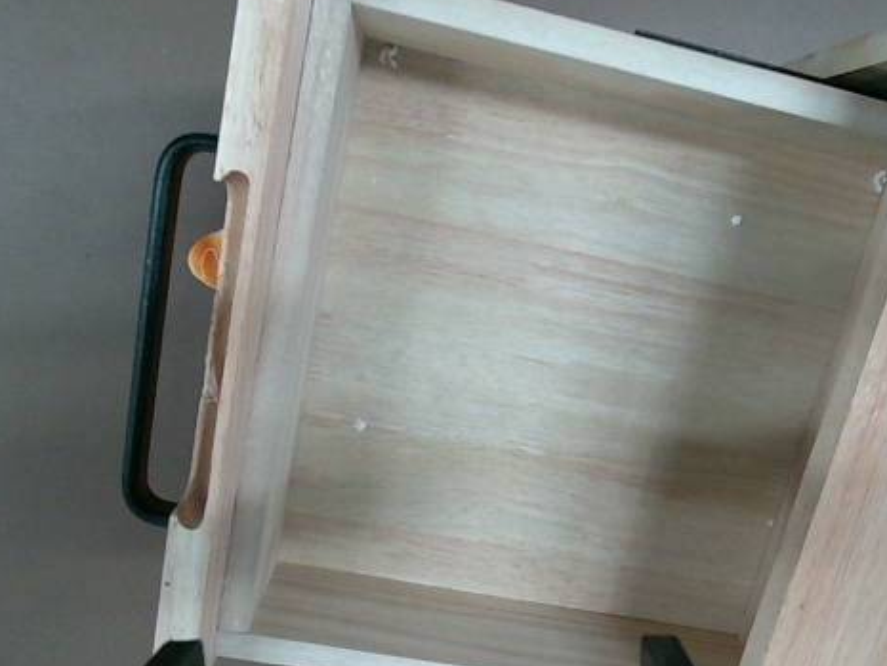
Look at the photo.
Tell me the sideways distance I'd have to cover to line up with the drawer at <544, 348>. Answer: My estimate is 4.9 centimeters to the right.
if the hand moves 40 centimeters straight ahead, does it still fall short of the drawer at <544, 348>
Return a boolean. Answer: False
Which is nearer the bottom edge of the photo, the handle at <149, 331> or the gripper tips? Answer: The gripper tips are closer to the bottom edge than the handle at <149, 331>.
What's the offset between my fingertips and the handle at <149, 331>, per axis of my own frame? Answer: 12.0 centimeters to the left, 4.7 centimeters up and 15.1 centimeters forward to get there.
